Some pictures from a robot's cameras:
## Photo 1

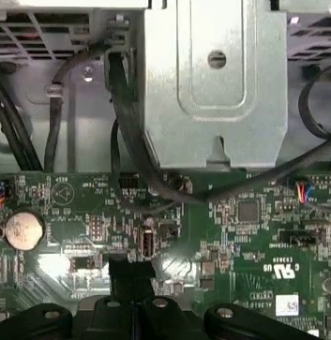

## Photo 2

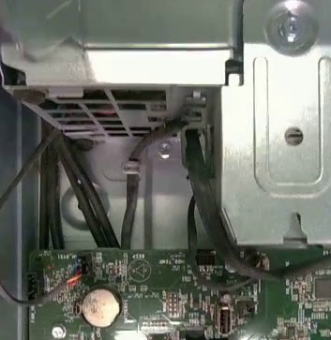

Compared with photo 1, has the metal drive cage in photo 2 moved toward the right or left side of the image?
Right
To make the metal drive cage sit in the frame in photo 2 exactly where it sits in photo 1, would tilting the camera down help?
Yes
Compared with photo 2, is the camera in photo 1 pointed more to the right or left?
Right
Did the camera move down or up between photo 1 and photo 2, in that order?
Up
